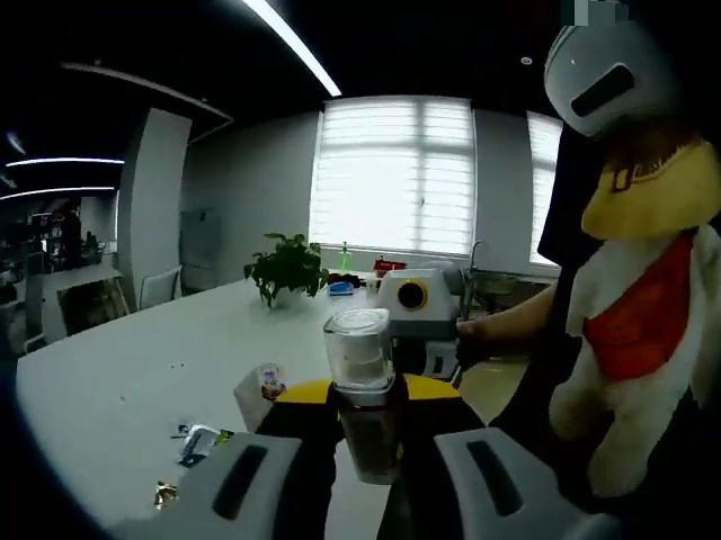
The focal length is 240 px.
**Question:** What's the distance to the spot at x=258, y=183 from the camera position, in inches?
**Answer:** 104.2

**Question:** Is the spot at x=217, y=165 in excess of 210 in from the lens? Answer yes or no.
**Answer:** no

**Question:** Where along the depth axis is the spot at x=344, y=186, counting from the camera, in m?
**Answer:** 2.487

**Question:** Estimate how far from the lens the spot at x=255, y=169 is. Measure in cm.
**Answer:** 263.7

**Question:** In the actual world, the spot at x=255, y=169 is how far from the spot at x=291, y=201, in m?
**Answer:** 0.755

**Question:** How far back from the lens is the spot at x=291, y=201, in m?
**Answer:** 2.592

